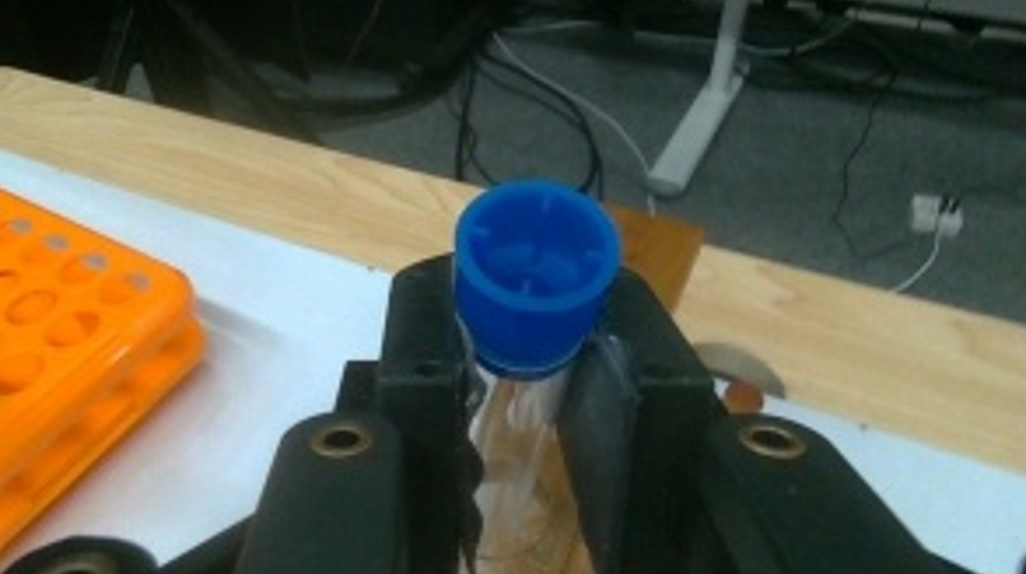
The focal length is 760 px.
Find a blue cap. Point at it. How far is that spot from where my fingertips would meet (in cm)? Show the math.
Where the fingertips would meet: pixel (496, 327), depth ~ 11.2 cm
Blue cap: pixel (537, 274), depth ~ 8.1 cm
Ahead = object depth - fingertip depth = 8.1 - 11.2 = -3.1 cm
Right of the fingertips ~ 0.2 cm
Down from the fingertips ~ -0.7 cm
Distance = sqrt(ahead**2 + right**2 + down**2) = sqrt((-3.1)**2 + 0.2**2 + (-0.7)**2) = 3.2 cm
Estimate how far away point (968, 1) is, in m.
1.300
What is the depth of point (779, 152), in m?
1.460
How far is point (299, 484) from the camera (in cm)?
6.4
